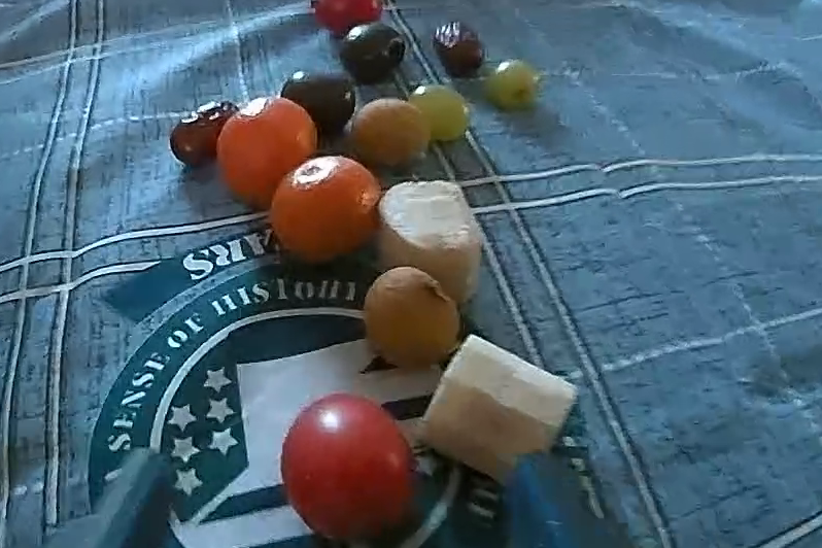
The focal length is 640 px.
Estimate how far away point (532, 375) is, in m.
0.147
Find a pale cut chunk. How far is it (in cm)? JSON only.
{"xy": [499, 403], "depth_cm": 14.2}
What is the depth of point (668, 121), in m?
0.261
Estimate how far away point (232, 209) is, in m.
0.220
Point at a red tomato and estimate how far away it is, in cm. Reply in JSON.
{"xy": [346, 465], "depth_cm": 13.1}
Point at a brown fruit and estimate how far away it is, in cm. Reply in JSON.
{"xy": [411, 315], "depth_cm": 16.6}
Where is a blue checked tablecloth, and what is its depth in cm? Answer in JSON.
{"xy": [710, 215], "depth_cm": 22.0}
